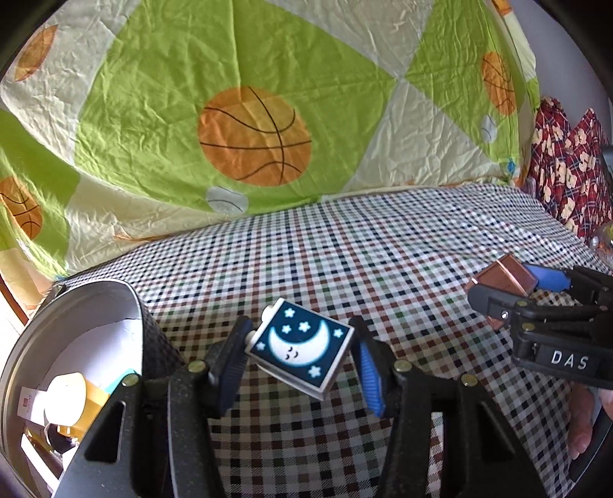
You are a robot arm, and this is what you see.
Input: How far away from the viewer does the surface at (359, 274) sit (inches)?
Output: approximately 9.2 inches
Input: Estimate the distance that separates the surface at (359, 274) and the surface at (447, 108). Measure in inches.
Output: approximately 14.3 inches
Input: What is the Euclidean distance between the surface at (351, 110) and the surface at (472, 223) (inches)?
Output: approximately 9.8 inches
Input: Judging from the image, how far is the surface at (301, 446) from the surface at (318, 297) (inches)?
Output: approximately 5.3 inches
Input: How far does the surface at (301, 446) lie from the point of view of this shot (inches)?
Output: approximately 4.4 inches
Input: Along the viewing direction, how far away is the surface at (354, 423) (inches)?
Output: approximately 4.7 inches
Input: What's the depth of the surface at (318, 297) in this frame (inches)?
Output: approximately 8.5 inches
